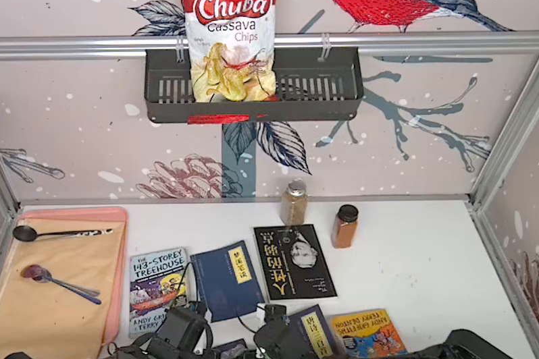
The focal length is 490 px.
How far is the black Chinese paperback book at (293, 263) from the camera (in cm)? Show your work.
Endpoints: (262, 270), (324, 256)
Real size ≈ 14.5 cm
Size in the image = √((324 - 262)² + (270 - 256)²) = 64 px
Distance from the camera = focal length × real size / size in the image = 490 × 14.5 / 64 = 111.0 cm
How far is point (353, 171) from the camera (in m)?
1.229
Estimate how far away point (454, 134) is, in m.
1.174
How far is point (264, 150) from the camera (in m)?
1.198
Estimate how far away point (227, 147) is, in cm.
118.0
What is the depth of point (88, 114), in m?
1.104
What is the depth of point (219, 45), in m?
0.845
